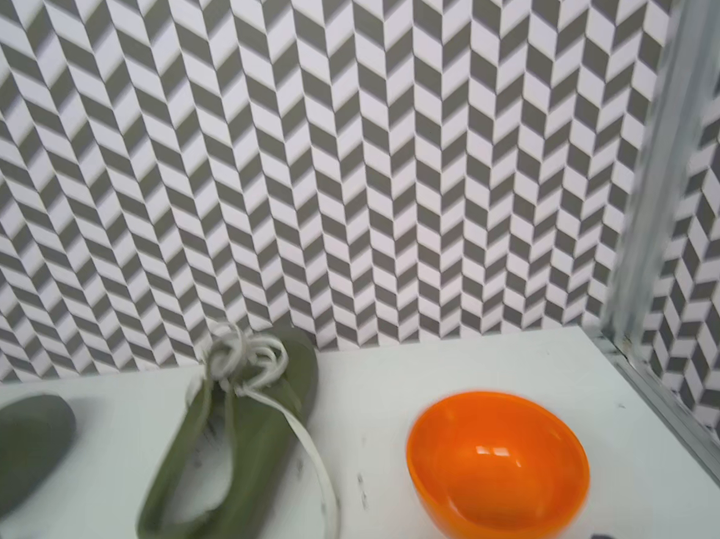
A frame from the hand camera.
<question>depth from camera for the orange bowl seen at (494, 472)
Tell me briefly.</question>
<answer>0.280 m.</answer>
<question>Give me the depth of the olive shoe seen at (248, 447). Tell me briefly.</question>
<answer>Roughly 0.279 m from the viewpoint.</answer>
<question>Checking: how far is pixel (595, 284) from my camera right now? Tell me briefly.</question>
<answer>Somewhere near 0.482 m.</answer>
<question>depth of pixel (585, 225)
Tell me briefly.</question>
<answer>0.454 m.</answer>
<question>How far away does pixel (280, 417) sit from the point where this was shot? Answer in a sentence.</question>
<answer>It's 0.302 m away.</answer>
<question>How much distance separates the camera from pixel (694, 46)? Answer in a sentence.</question>
<answer>I'd estimate 0.380 m.</answer>
